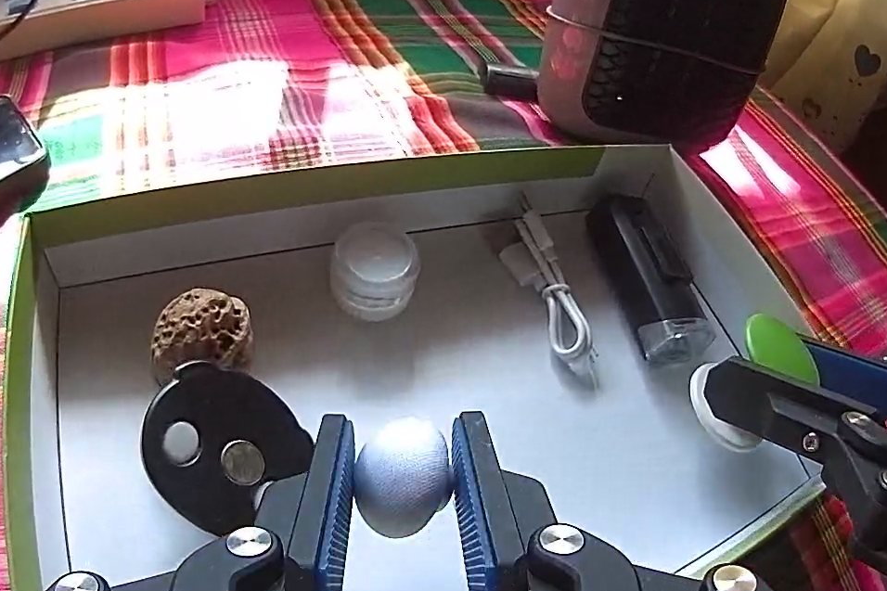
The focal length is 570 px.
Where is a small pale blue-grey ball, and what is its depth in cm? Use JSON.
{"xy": [402, 475], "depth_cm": 10.5}
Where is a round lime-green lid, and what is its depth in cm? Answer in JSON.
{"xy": [781, 347], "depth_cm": 14.1}
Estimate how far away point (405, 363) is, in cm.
17.0
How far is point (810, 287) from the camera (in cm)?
23.3
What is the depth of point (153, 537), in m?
0.125
